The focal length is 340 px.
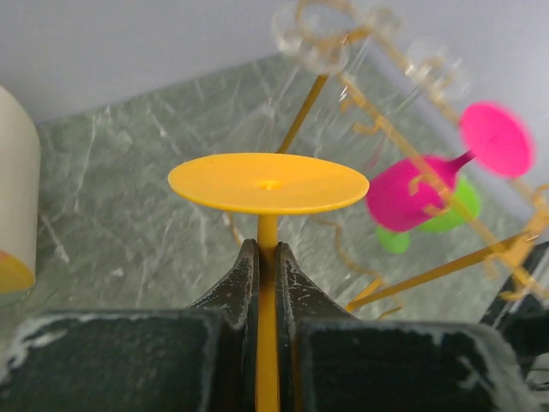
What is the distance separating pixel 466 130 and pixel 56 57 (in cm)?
50.6

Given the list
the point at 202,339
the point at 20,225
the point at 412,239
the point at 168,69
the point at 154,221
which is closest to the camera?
the point at 202,339

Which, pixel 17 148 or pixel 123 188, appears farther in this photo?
pixel 123 188

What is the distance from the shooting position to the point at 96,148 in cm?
53.2

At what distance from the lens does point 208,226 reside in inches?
21.13

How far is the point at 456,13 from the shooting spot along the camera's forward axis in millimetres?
734

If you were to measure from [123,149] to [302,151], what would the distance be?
324mm

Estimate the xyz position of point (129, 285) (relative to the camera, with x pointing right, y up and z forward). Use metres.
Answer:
(-0.197, -0.106, 0.460)

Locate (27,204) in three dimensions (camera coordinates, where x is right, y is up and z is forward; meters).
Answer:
(-0.248, 0.004, 0.334)

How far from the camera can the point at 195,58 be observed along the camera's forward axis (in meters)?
0.624

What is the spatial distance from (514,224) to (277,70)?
66.4 cm

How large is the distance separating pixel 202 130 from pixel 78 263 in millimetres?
303

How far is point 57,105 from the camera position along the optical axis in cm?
51.4

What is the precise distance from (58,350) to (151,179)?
0.538 meters

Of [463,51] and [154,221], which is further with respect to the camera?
[463,51]

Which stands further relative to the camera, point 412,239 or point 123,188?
point 412,239

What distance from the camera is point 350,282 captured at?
1.887 ft

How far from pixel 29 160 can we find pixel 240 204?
355 mm

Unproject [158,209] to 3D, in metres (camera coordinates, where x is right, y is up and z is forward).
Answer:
(-0.179, -0.002, 0.520)

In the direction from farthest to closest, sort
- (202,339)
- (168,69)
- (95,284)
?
(168,69), (95,284), (202,339)

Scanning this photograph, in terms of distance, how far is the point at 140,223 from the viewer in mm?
502

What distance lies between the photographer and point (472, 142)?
0.285m

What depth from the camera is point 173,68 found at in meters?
0.611
